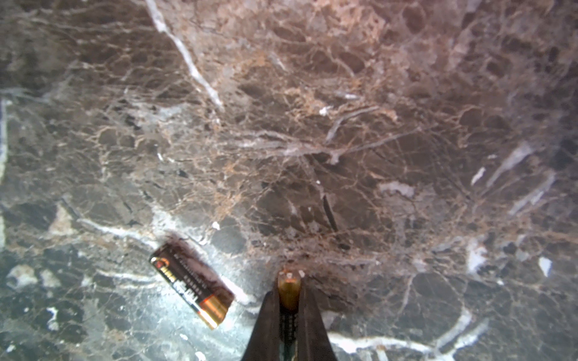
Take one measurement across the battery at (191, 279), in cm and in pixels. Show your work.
True span ≈ 4.2 cm
Opposite edges: (161, 247), (225, 315)
Span in pixels = √((225 - 161)² + (315 - 247)²) = 93 px
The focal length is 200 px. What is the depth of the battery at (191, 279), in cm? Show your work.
Depth = focal length × true span / span in pixels = 200 × 4.2 / 93 = 9.0 cm
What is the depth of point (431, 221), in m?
0.093
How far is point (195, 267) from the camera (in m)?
0.100
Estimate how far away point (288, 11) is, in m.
0.088
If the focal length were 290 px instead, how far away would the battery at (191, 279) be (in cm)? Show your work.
Depth = focal length × true span / span in pixels = 290 × 4.2 / 93 = 13.1 cm
